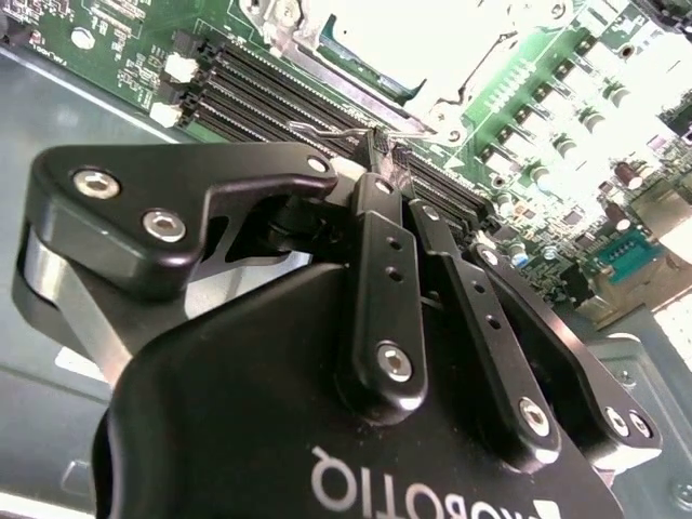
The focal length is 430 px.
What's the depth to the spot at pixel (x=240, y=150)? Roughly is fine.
~0.11 metres.

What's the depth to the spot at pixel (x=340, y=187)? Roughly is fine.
~0.13 metres.

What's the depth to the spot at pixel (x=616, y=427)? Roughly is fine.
~0.09 metres.

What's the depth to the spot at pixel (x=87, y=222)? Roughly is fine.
~0.07 metres.

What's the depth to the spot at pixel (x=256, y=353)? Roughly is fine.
~0.07 metres.

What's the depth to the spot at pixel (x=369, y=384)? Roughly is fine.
~0.07 metres.

